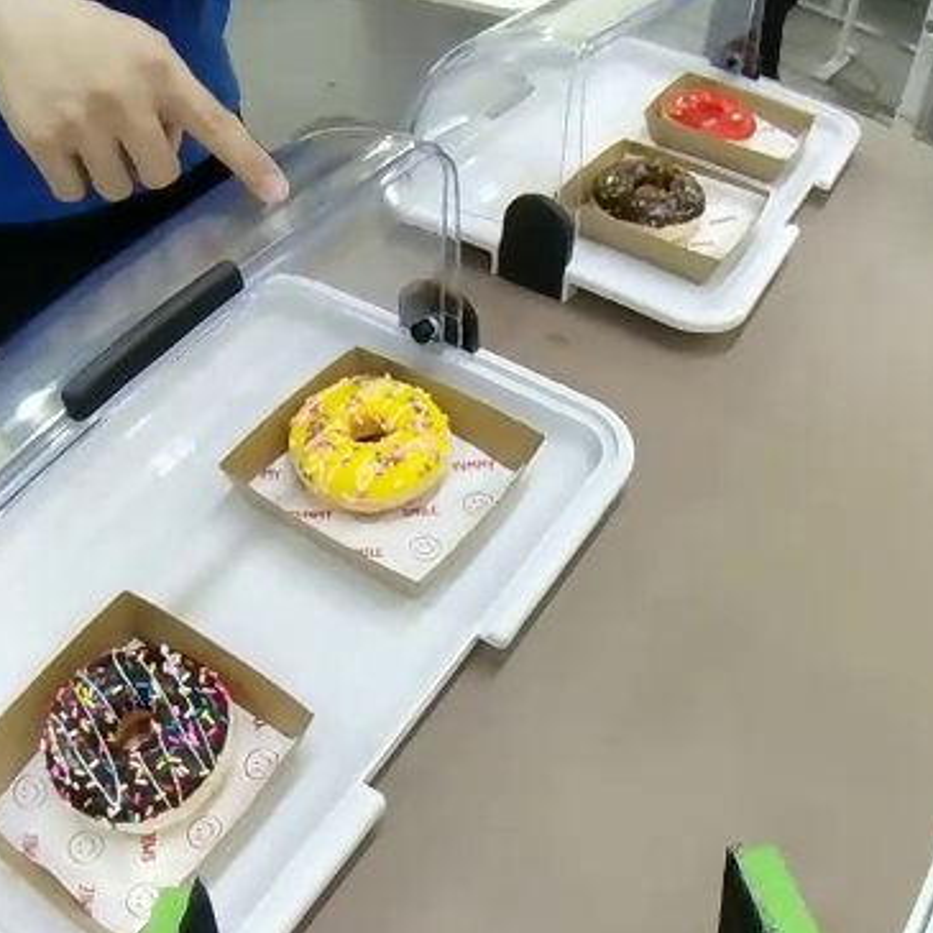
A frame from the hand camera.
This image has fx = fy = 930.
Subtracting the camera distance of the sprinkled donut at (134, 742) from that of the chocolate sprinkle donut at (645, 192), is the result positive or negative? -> positive
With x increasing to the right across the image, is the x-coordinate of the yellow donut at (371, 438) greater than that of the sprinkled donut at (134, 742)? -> yes
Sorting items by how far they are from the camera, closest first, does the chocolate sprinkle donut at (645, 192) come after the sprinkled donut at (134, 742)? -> yes
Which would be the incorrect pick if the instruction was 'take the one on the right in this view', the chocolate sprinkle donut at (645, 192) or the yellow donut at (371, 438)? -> the yellow donut
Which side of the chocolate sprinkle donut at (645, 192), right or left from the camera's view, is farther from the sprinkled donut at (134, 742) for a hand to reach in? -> right
